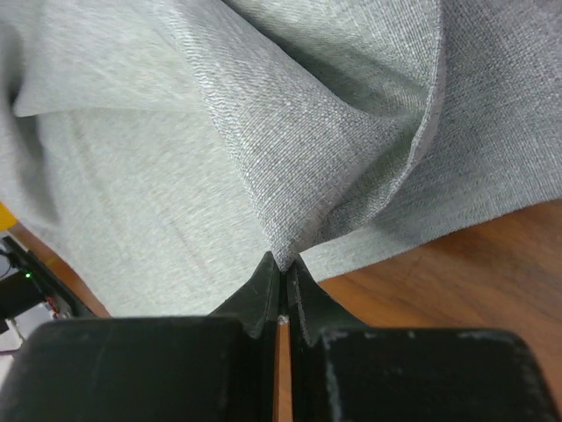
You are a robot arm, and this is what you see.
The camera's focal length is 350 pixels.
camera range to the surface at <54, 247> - 0.44 m
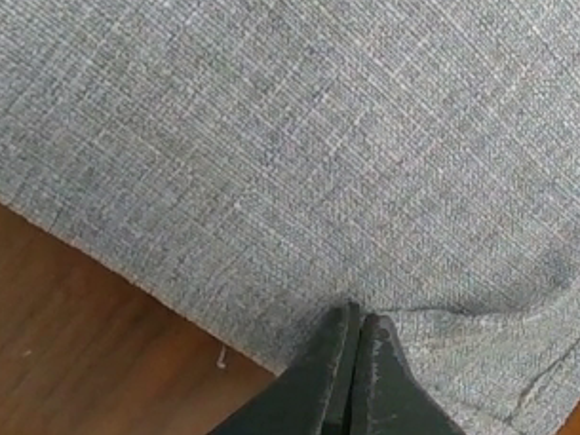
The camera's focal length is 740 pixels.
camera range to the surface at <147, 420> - 0.16 m
